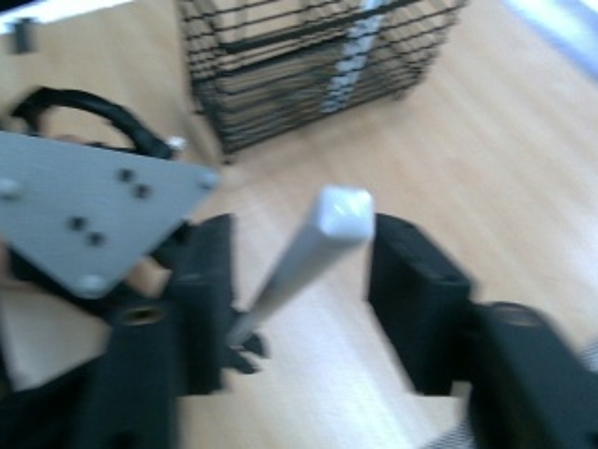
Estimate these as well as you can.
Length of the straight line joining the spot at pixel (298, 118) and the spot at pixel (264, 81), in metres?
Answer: 0.054 m
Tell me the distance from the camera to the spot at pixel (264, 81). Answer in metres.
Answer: 0.392 m
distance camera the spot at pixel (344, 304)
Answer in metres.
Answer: 0.306 m
